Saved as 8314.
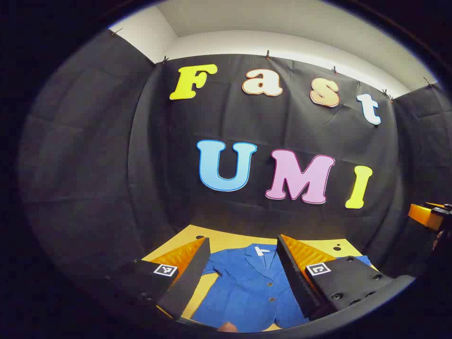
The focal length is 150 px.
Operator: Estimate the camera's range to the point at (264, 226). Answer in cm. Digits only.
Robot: 82.8
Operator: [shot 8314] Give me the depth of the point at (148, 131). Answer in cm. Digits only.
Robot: 83.6
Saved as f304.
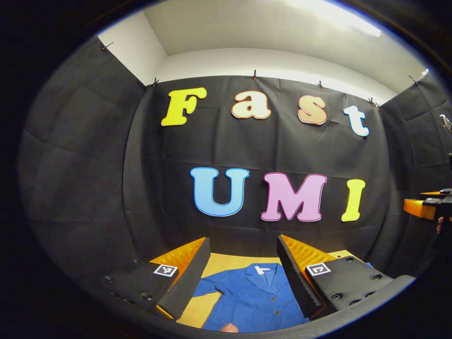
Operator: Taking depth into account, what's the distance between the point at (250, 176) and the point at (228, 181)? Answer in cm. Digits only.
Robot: 12.5
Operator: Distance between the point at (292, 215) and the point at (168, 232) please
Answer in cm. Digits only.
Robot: 78.0
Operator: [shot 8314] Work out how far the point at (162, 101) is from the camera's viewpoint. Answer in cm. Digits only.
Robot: 85.2
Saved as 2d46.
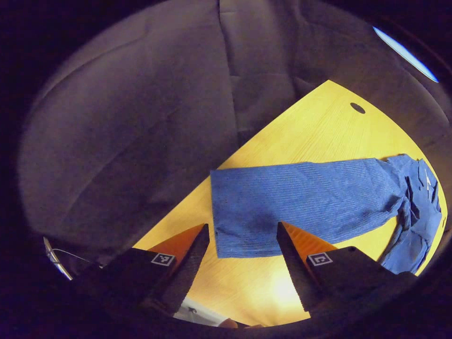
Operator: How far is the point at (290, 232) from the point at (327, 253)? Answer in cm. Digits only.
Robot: 4.7
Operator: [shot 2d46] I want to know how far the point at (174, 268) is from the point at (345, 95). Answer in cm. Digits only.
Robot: 55.4
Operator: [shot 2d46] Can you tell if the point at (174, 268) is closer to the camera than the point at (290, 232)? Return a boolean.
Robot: True
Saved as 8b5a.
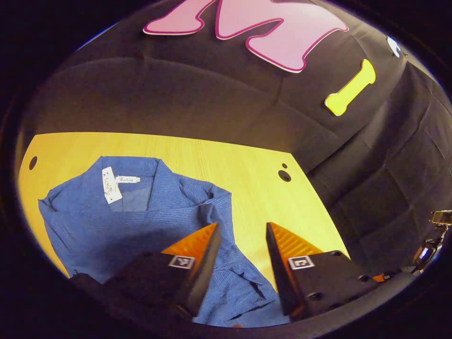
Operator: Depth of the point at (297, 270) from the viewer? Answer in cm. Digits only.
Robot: 5.6
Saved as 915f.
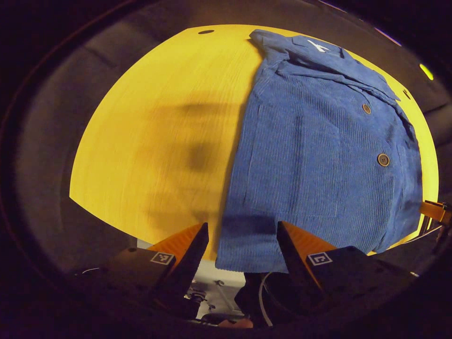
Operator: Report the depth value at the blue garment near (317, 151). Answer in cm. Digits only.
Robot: 14.5
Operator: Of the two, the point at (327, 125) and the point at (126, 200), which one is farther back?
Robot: point at (126, 200)
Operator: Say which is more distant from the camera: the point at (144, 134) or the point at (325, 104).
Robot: point at (144, 134)
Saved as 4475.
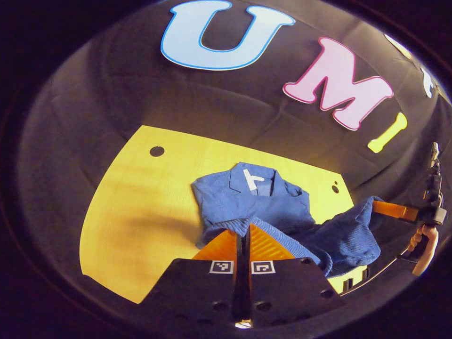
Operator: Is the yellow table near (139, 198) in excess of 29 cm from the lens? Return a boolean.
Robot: True
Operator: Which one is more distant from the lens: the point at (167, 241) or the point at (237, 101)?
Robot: point at (237, 101)
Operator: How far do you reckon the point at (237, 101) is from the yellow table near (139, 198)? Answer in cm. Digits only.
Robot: 44.7
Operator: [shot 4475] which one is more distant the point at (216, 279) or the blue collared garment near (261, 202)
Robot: blue collared garment near (261, 202)
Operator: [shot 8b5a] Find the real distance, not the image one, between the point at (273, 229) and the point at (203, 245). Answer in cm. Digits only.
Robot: 6.3
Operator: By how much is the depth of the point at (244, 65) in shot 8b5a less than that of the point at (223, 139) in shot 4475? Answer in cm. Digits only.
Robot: 38.5
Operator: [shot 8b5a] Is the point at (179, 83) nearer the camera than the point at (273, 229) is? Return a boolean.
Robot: False
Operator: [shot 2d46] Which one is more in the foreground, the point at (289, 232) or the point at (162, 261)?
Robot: point at (162, 261)
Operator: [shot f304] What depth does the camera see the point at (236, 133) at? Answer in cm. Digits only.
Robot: 82.1
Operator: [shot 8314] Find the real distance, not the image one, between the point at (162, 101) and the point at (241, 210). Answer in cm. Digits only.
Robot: 95.1
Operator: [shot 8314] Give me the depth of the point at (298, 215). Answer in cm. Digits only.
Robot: 75.3
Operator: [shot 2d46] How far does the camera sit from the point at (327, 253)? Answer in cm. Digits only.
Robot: 6.3
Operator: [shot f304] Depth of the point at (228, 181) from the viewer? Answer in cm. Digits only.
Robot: 82.0
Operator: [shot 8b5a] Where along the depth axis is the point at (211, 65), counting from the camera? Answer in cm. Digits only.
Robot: 20.3
